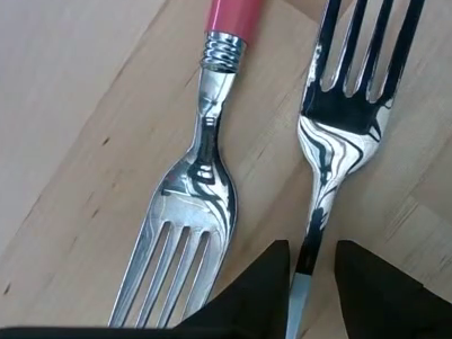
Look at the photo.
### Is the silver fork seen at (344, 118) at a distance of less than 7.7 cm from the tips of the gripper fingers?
Yes.

